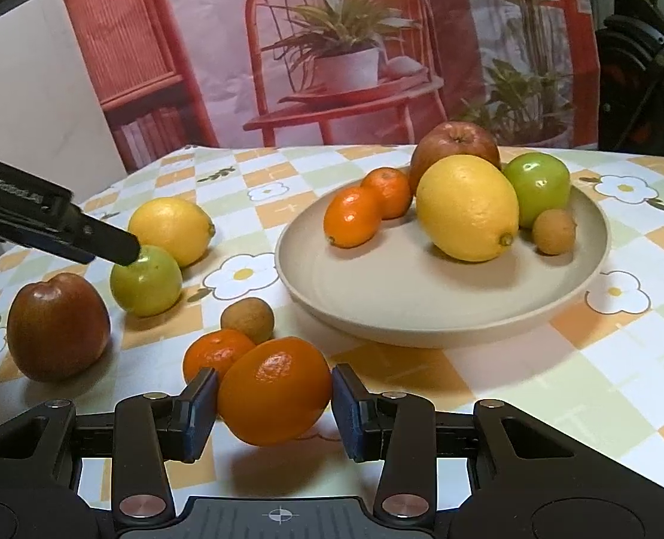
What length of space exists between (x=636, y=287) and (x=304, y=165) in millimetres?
354

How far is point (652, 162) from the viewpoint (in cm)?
32.5

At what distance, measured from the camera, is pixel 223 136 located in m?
0.887

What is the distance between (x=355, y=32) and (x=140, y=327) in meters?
0.803

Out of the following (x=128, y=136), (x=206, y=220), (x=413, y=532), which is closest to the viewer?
(x=413, y=532)

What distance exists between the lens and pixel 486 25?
885 mm

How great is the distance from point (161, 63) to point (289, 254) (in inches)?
28.53

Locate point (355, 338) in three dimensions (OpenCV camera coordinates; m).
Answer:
(0.012, 0.034, 0.219)

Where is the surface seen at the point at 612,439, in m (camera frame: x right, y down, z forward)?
(0.108, 0.063, 0.136)

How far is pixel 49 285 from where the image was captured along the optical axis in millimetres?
219

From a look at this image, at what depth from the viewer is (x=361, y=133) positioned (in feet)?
3.127

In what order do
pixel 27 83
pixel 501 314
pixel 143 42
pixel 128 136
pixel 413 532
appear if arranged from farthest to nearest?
pixel 27 83 > pixel 128 136 > pixel 143 42 > pixel 501 314 > pixel 413 532

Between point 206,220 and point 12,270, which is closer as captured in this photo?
point 206,220

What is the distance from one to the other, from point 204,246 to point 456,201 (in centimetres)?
18.4

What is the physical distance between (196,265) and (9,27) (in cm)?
114.6

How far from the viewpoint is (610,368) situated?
164 millimetres

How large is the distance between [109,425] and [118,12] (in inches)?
35.58

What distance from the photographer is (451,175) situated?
22.4 centimetres

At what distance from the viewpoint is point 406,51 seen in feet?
2.900

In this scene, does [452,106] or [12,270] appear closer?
[12,270]

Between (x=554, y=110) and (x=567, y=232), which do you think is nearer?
(x=567, y=232)

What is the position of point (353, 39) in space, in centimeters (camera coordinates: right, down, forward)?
(5.7, -48.1, 84.8)

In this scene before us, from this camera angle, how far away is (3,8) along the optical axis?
2.818 ft
